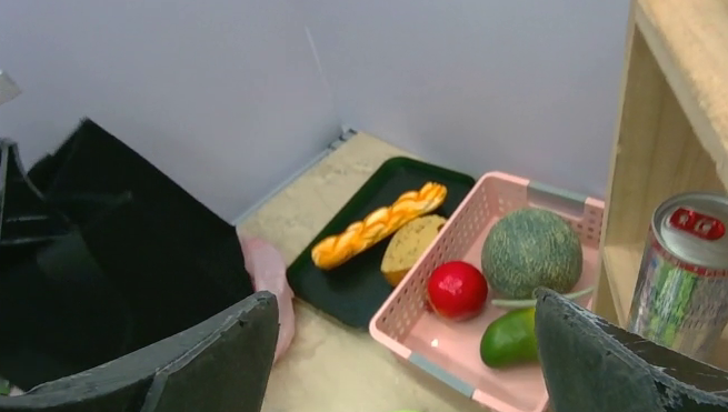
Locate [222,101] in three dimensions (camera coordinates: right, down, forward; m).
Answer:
(-0.230, -0.172, 0.824)

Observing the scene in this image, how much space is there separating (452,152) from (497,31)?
250 mm

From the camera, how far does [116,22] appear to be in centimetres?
67.9

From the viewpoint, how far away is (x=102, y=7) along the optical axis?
2.169ft

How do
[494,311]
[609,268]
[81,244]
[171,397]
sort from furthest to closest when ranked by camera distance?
1. [494,311]
2. [81,244]
3. [609,268]
4. [171,397]

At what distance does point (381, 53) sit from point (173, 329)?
1.607 feet

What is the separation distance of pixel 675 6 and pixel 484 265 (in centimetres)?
38.7

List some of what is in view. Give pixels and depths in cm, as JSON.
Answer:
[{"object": "striped drink can", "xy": [691, 272], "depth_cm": 22.1}]

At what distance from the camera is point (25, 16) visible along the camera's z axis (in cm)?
61.5

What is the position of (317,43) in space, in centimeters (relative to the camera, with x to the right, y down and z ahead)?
(-8.1, -29.0, 88.1)

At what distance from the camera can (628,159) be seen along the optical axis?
1.043 feet

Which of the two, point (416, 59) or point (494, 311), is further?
point (416, 59)

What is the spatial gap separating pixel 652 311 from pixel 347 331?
0.451 meters

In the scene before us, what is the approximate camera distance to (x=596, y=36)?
0.468m

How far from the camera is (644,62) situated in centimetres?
26.4

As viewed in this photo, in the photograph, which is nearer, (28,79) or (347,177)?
(28,79)

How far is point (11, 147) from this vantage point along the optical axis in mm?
471

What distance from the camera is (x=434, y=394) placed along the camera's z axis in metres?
0.559
